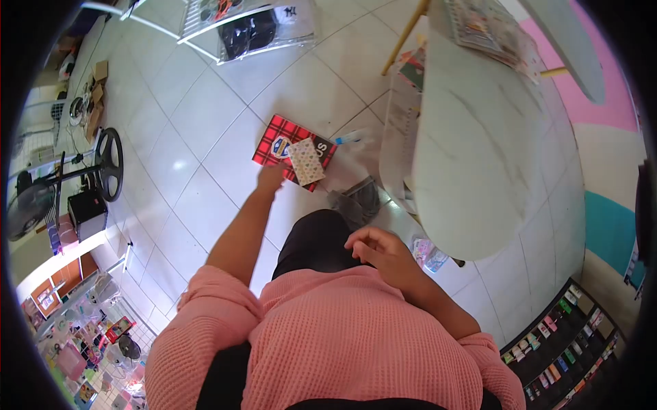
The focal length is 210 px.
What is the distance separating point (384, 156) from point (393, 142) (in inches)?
1.85

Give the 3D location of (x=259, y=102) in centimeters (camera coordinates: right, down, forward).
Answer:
(-24.9, -39.1, 64.4)

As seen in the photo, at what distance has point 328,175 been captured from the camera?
71.1cm

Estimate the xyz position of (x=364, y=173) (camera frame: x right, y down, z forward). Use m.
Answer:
(0.116, -0.131, 0.701)

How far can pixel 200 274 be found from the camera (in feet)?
0.989

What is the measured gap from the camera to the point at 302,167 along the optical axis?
2.174ft

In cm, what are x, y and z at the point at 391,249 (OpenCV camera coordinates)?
(9.5, 5.7, 31.0)

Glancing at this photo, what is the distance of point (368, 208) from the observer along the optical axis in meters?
0.740

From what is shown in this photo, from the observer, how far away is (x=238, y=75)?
1.983 ft

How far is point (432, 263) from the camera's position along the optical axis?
30.10 inches

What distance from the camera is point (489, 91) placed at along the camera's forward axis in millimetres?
232

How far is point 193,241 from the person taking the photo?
0.823 meters

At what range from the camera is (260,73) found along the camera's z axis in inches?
23.71

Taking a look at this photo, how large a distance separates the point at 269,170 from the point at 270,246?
0.389 metres

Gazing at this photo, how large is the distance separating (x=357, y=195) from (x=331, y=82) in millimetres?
408
